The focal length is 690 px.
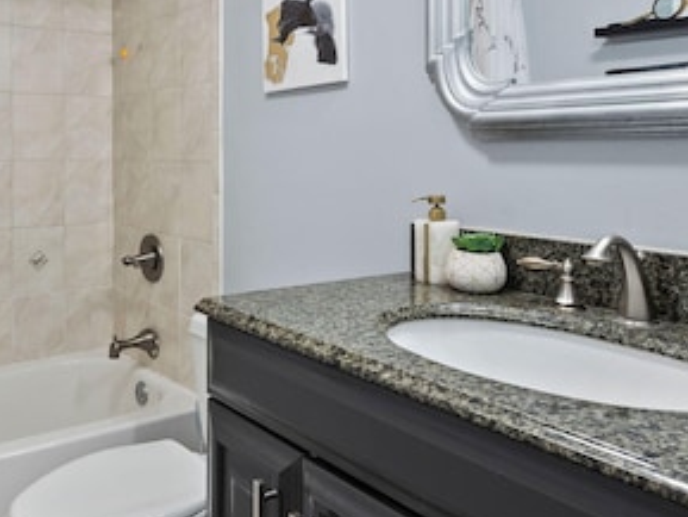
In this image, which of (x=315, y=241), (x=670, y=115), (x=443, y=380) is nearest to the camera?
(x=443, y=380)

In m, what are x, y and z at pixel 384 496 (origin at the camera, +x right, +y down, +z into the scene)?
(0.04, 0.29, 0.93)

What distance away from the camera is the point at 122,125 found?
2590mm

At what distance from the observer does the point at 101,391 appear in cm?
260

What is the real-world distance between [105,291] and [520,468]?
2.28 m

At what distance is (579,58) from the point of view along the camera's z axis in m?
1.28

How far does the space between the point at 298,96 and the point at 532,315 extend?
92 centimetres

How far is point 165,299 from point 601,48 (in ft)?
5.54

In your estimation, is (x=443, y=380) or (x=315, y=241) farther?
(x=315, y=241)

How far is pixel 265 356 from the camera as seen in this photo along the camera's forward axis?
3.55 feet

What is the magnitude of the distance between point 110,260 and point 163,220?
1.49ft

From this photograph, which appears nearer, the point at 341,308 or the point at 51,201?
the point at 341,308

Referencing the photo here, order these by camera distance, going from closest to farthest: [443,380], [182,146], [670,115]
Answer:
[443,380] < [670,115] < [182,146]

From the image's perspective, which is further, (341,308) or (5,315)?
(5,315)

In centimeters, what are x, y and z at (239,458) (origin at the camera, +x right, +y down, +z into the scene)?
(-18, 31, 114)

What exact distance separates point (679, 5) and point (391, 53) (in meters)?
0.61

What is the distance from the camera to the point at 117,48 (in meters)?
2.58

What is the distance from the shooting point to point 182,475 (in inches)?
65.9

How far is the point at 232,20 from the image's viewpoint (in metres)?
2.04

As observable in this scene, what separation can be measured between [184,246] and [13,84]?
92 cm

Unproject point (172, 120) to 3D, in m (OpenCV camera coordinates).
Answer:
(-0.60, -0.48, 2.32)

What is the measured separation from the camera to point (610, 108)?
1.23m

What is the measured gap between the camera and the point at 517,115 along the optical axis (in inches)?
53.2
